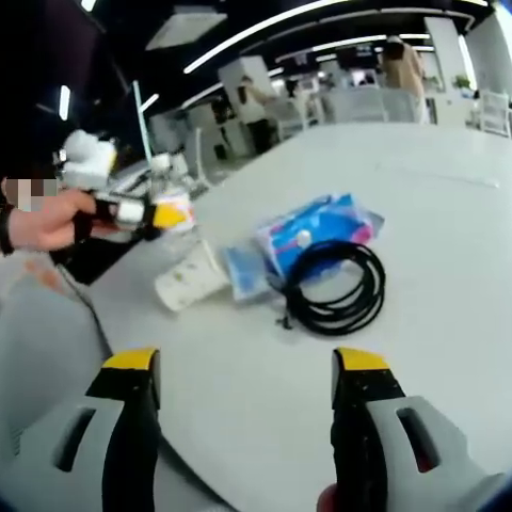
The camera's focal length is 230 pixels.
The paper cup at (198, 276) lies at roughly 25.3cm from the camera.
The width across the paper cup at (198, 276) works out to 5.1cm.
